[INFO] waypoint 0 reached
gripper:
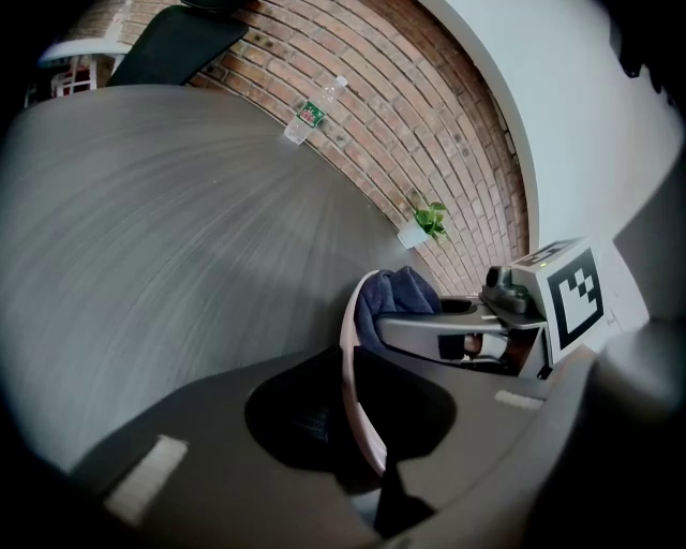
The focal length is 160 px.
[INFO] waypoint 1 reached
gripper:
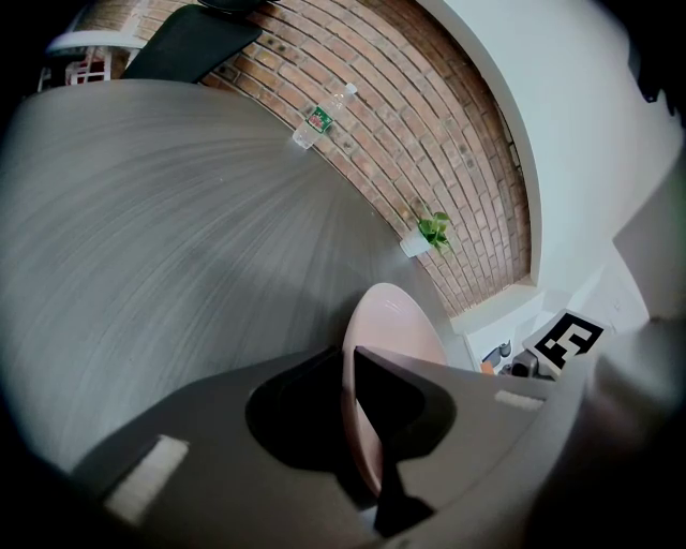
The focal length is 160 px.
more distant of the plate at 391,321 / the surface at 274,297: The plate at 391,321.
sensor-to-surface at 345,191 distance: 46 cm.
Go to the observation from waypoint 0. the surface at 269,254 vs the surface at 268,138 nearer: The surface at 269,254.
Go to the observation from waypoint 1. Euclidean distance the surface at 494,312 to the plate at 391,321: 134 cm.
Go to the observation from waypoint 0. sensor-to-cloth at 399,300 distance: 14 cm.
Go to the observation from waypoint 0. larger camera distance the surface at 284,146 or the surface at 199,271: The surface at 284,146.
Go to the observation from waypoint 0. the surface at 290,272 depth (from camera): 14 cm.
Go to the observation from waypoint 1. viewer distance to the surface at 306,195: 24 cm.
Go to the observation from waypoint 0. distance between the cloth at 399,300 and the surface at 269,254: 12 cm.
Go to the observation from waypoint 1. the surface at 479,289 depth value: 98 cm.
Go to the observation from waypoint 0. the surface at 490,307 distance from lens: 11 cm.
